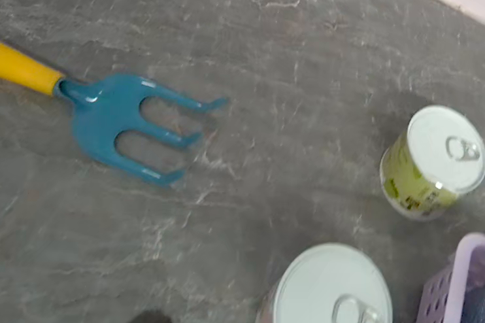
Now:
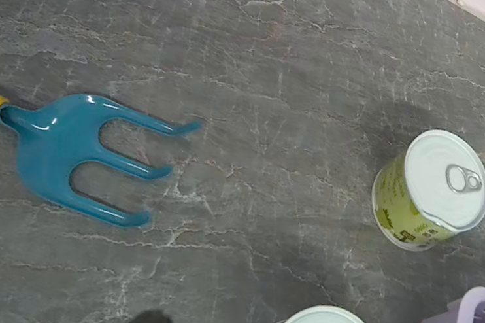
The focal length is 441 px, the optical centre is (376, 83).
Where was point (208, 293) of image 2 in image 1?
[232, 245]
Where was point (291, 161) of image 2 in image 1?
[306, 138]
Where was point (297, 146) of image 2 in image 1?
[311, 126]
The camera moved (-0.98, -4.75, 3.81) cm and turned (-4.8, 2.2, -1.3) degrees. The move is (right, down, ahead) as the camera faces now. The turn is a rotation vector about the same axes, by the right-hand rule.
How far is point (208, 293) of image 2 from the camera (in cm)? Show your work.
In image 1: (232, 245)
Lens distortion: small, but non-square pixels can throw off triangulation
Depth ≈ 29.0 cm
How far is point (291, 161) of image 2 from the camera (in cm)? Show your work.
In image 1: (306, 138)
Lens distortion: small
Corrected for the turn = (306, 138) rotated by (4.8, -2.2, 1.3) degrees = (288, 99)
Disparity in y = 99 - 161 = -62 px
Pixels from centre = 99 - 83 = 16 px
Depth = (focal length × move down - pixels from centre × move ahead) / disparity = (441 × (-4.75) - 16 × 3.81) / (-62) = (-2094.75 - 60.96) / (-62) = -2155.71 / (-62) = 34.8 cm
